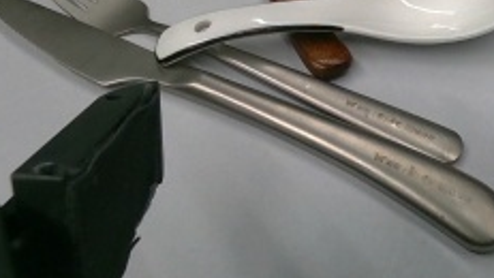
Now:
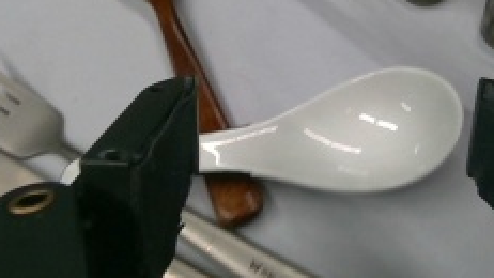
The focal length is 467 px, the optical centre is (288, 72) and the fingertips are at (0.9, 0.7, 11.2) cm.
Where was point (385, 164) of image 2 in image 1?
[466, 19]
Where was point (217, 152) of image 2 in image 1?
[305, 14]
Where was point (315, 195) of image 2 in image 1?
[400, 53]
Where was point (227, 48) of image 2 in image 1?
out of view
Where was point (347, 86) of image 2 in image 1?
out of view
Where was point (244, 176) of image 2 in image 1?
[333, 34]
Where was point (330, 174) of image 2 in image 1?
[416, 28]
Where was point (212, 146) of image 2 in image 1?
[300, 10]
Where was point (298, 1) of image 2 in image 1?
out of view
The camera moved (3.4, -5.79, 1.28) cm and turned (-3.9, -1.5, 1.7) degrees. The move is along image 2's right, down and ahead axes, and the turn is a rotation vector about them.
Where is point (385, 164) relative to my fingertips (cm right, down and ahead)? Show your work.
Match in image 1: (466, 19)
Lens distortion: small
With the camera's turn undone = (466, 19) rotated by (3.9, 1.5, -1.7) degrees = (480, -20)
Parallax in y = -20 - 164 = -184 px
Pixels from centre = -20 - 72 = -92 px
Depth = (focal length × move down - pixels from centre × move ahead) / parallax = (467 × (-5.79) - (-92) × 1.28) / (-184) = (-2703.93 - (-117.76)) / (-184) = -2586.17 / (-184) = 14.1 cm
Right of the camera = (x - centre x) × depth / focal length = (385 - 288) × 14.1 / 467 = 2.9 cm
Down from the camera = (y - centre y) × depth / focal length = (164 - 72) × 14.1 / 467 = 2.8 cm
Offset = (right, down, depth) - fingertips = (2.9, 2.8, 14.1) - (0.9, 0.7, 11.2) = (2.0, 2.1, 2.9) cm
If I closed now, would that point be between the fingertips? no
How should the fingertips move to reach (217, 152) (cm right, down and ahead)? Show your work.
Match in image 1: (305, 14)
Lens distortion: small
With the camera's turn undone = (305, 14) rotated by (3.9, 1.5, -1.7) degrees = (315, -19)
Parallax in y = -19 - 152 = -171 px
Pixels from centre = -19 - 72 = -91 px
Depth = (focal length × move down - pixels from centre × move ahead) / parallax = (467 × (-5.79) - (-91) × 1.28) / (-171) = (-2703.93 - (-116.48)) / (-171) = -2587.45 / (-171) = 15.1 cm
Right of the camera = (x - centre x) × depth / focal length = (217 - 288) × 15.1 / 467 = -2.3 cm
Down from the camera = (y - centre y) × depth / focal length = (152 - 72) × 15.1 / 467 = 2.6 cm
Offset = (right, down, depth) - fingertips = (-2.3, 2.6, 15.1) - (0.9, 0.7, 11.2) = (-3.2, 1.9, 3.9) cm
If I closed now, would that point be between the fingertips? no
